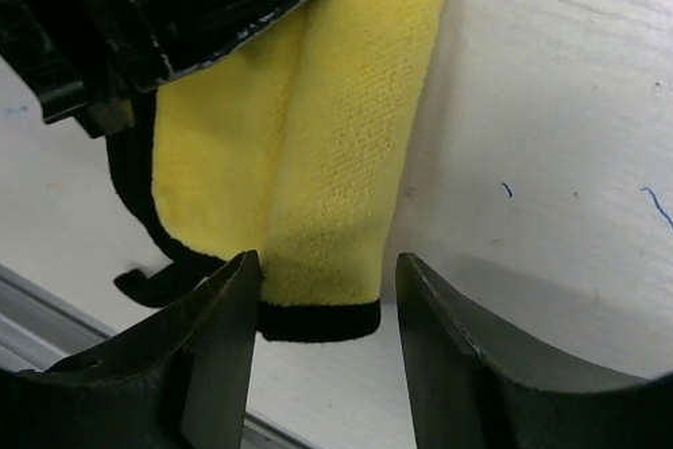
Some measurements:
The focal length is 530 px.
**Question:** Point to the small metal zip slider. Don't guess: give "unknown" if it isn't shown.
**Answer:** unknown

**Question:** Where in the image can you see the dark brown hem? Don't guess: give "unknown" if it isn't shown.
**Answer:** [321, 322]

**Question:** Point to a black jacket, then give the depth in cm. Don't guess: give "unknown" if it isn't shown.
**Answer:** unknown

